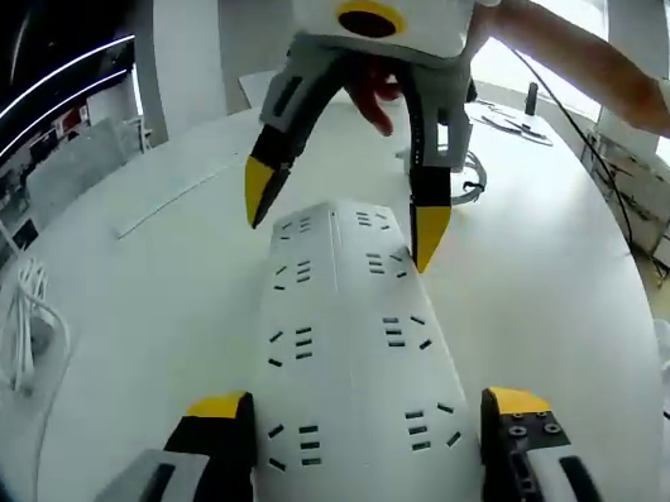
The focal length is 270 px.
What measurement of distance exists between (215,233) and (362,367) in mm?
206

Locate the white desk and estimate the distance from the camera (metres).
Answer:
[134, 268], 0.218 metres

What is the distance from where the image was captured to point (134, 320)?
167 mm

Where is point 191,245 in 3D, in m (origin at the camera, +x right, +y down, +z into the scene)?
(-0.141, -0.007, 0.235)

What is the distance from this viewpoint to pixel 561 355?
113 millimetres

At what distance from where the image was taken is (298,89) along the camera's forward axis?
0.133 metres

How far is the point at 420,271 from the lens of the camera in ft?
0.534

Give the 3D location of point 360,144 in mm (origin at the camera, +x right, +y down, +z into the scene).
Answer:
(40, -176, 416)

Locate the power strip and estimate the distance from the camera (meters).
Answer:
(355, 369), 0.097 meters

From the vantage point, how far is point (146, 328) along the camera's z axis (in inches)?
6.34

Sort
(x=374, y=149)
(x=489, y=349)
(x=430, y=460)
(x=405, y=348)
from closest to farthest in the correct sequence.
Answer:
(x=430, y=460) < (x=405, y=348) < (x=489, y=349) < (x=374, y=149)

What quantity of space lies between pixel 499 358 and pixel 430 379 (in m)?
0.064

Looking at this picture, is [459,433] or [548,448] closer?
[548,448]

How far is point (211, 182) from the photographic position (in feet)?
1.155

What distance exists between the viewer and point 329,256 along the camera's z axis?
0.497 feet

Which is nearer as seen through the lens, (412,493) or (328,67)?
(412,493)

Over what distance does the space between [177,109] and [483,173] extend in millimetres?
2777

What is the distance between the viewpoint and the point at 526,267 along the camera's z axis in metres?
0.177

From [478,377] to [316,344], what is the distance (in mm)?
90
